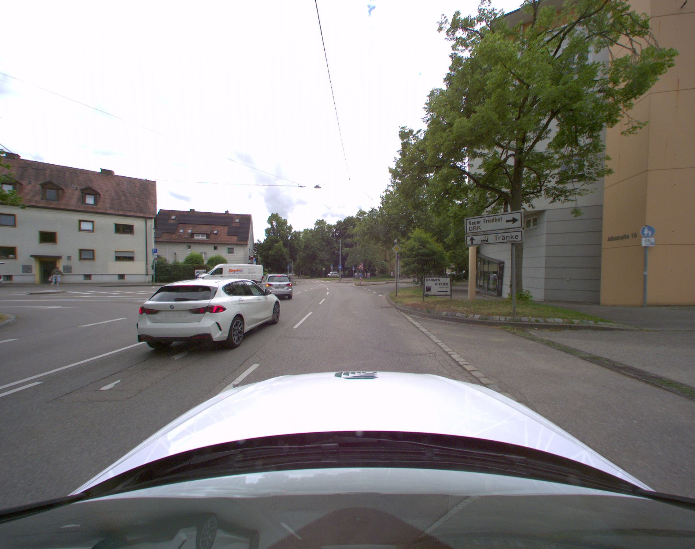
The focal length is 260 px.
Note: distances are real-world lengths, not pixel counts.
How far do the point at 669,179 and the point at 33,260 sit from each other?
42229 mm

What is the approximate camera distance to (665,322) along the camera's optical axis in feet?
20.8

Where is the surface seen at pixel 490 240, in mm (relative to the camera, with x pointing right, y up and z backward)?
(4007, 943, -7534)

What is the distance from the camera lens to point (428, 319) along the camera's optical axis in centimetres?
824

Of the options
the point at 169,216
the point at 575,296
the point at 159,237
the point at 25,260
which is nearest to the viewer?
the point at 575,296

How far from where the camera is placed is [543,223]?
14.2 m

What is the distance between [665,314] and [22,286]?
3854cm

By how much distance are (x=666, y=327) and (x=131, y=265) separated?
3701 centimetres

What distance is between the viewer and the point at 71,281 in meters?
24.7

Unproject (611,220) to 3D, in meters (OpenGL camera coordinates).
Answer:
(11.12, 2.22, -11.15)

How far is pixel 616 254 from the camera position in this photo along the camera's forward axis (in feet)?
35.7

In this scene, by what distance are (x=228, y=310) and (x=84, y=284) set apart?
29.3 m

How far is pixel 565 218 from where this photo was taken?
1358 cm

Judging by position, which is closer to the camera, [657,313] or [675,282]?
[657,313]

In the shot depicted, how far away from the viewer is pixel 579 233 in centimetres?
1334

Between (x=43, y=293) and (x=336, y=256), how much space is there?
64.5 m

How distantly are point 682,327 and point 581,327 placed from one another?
197cm

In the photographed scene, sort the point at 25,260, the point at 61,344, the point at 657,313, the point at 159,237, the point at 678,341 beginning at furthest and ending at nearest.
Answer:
1. the point at 159,237
2. the point at 25,260
3. the point at 657,313
4. the point at 61,344
5. the point at 678,341

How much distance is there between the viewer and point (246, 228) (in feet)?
149

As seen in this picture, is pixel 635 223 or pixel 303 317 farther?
pixel 635 223

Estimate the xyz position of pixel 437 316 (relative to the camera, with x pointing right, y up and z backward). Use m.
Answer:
(2.75, -1.39, -8.39)

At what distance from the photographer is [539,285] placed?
1451 cm

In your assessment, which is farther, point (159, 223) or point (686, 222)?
point (159, 223)
